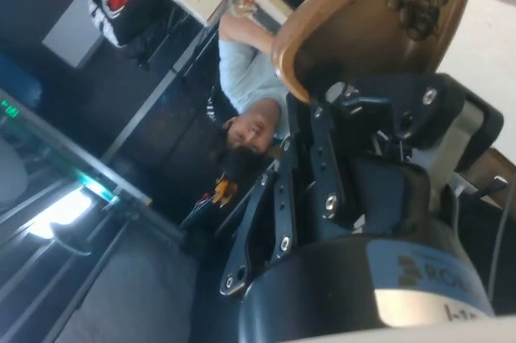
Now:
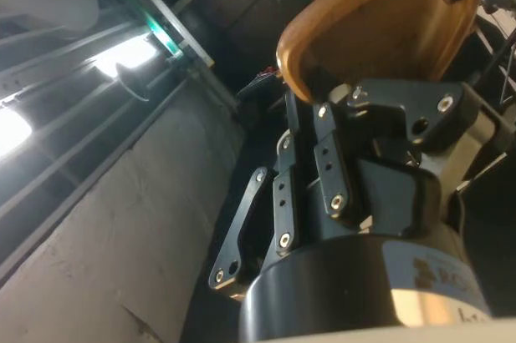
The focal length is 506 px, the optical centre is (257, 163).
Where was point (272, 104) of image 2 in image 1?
[218, 228]
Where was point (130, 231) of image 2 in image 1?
out of view
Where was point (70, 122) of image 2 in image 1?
[10, 295]
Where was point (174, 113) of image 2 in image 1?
[120, 260]
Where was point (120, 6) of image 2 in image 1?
[49, 167]
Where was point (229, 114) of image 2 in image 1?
[177, 247]
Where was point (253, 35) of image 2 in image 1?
[185, 166]
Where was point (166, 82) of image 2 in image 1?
[107, 229]
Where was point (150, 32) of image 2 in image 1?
[83, 186]
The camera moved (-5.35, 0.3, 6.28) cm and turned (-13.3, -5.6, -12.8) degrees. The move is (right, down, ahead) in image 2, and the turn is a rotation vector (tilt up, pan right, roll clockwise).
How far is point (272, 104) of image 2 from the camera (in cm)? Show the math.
In image 1: (218, 228)
Lens distortion: small
With the camera's turn undone = (218, 228) rotated by (13.3, 5.6, 12.8) degrees = (267, 106)
Parallax in x = 267 - 272 = -5 px, too small to triangulate
Depth by eye: about 547.2 cm
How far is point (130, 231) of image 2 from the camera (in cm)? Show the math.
In image 1: out of view, so can't triangulate
Depth by eye: about 278.9 cm
